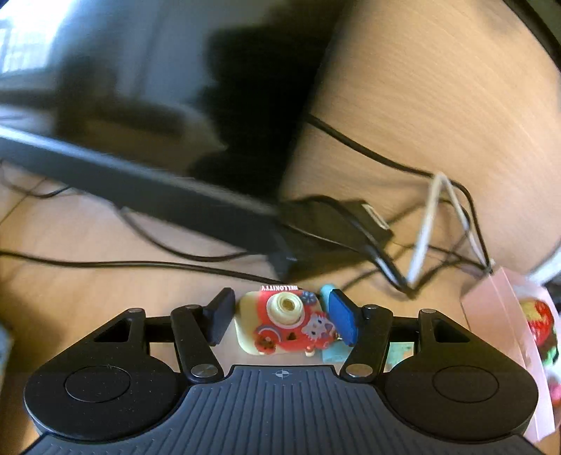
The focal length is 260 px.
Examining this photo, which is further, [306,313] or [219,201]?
[306,313]

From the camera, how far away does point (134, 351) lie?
2.37 inches

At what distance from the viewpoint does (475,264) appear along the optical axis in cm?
29.4

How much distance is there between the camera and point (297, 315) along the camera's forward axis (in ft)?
0.46

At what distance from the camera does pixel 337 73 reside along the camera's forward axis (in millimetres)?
186

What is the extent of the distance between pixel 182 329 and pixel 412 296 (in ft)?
0.74

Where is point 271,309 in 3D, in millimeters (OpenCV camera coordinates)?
(-6, 44, 140)

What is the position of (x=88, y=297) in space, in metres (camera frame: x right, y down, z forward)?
(-0.123, 0.043, 0.129)

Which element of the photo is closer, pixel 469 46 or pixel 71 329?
pixel 71 329

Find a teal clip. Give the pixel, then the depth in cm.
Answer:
(333, 350), 14.5 cm

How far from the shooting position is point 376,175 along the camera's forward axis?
244mm

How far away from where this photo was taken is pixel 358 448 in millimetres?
34

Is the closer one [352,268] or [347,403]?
[347,403]

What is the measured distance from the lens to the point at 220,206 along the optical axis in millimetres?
76

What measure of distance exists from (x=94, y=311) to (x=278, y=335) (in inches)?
4.51

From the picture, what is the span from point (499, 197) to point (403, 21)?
0.772ft

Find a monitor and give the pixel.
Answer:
(140, 105)

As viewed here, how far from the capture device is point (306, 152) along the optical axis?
0.764 ft

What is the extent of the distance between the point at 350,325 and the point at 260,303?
2.23 inches
